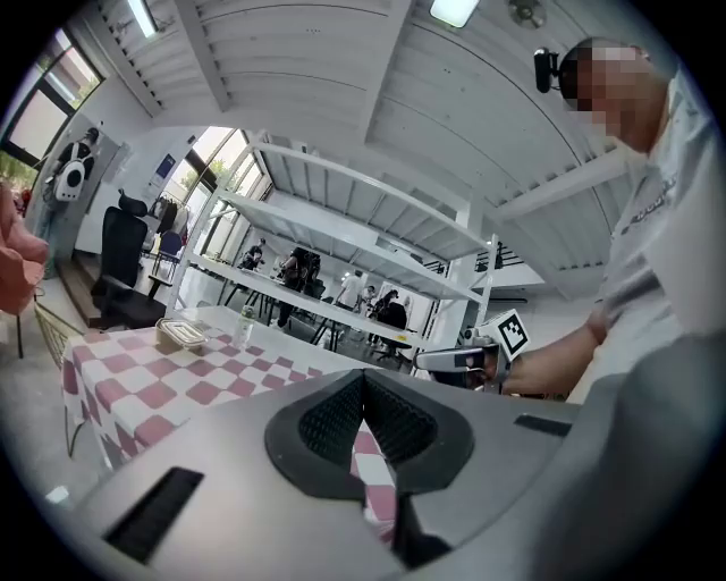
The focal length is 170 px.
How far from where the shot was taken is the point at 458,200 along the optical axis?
1.708 m

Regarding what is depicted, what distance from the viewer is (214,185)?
137.89 inches

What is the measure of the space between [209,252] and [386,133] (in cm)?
592.0

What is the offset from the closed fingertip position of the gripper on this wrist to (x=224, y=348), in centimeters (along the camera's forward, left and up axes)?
(41.2, 52.7, -17.3)

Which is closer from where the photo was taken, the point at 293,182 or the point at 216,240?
the point at 293,182

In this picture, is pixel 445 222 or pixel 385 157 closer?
pixel 445 222

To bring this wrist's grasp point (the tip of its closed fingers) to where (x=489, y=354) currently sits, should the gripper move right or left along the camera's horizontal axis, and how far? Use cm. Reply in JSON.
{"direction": "right", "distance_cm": 17.8}

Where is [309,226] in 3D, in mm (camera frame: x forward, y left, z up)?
(885, 292, 341)

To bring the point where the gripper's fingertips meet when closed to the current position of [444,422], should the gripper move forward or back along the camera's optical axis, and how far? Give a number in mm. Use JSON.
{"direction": "back", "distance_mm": 60}

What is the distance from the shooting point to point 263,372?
508 mm

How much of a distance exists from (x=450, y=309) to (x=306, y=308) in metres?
1.321

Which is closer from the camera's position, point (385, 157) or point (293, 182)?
point (293, 182)

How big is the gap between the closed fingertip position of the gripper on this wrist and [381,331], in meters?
0.860

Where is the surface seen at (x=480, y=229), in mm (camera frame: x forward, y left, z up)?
(1683, -1346, 676)

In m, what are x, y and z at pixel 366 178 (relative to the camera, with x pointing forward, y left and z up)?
(0.960, -0.027, 0.685)

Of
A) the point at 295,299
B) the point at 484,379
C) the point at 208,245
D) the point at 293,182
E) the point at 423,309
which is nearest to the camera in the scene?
the point at 484,379

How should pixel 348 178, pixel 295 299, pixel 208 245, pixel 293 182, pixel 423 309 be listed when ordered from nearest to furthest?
pixel 295 299, pixel 348 178, pixel 293 182, pixel 423 309, pixel 208 245

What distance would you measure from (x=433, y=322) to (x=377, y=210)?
47.82 inches

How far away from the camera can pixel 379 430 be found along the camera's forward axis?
86 millimetres

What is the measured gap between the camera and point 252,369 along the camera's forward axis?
0.494m

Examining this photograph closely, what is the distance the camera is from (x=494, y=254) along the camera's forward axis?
115.6 cm

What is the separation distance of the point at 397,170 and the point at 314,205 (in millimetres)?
970

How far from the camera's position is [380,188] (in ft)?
3.207

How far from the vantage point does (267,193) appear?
135.9 cm

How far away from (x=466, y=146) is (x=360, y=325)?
6.379 ft

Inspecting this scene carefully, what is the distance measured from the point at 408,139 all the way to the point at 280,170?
4.371 ft

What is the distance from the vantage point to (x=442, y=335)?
151.4 centimetres
